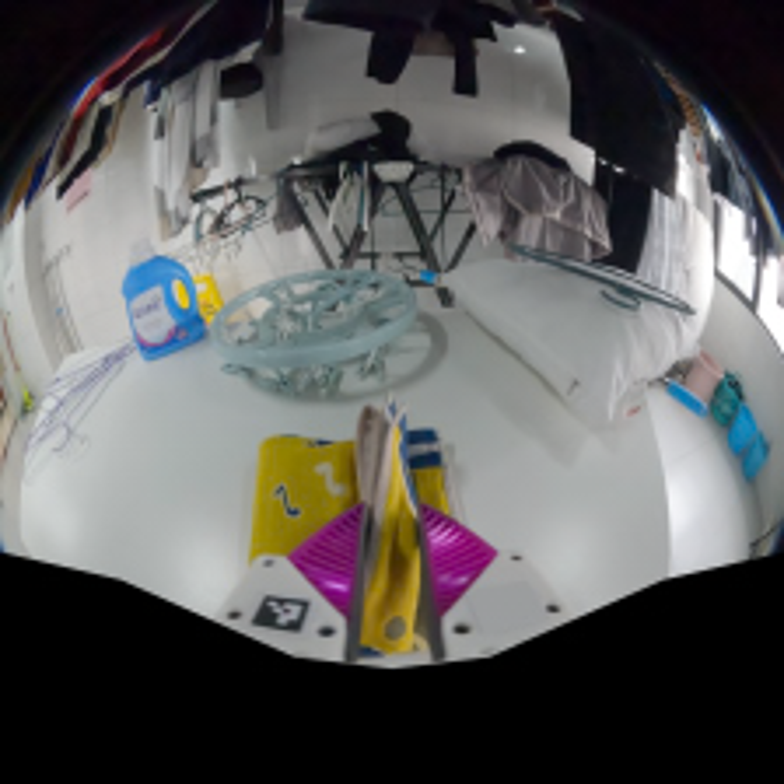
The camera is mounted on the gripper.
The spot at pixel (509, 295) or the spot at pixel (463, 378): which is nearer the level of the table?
The spot at pixel (463, 378).
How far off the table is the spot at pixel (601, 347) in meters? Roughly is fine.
0.11 m.
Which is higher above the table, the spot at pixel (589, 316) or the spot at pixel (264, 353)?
The spot at pixel (589, 316).
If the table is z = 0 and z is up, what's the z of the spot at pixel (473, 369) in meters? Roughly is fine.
0.00 m.
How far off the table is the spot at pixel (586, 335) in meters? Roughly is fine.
0.11 m.
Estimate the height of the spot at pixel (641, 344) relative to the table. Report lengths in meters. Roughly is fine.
0.11 m.
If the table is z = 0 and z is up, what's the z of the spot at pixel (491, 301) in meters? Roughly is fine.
0.09 m.
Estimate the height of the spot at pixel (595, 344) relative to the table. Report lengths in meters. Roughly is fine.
0.11 m.
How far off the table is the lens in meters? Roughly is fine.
0.24 m.
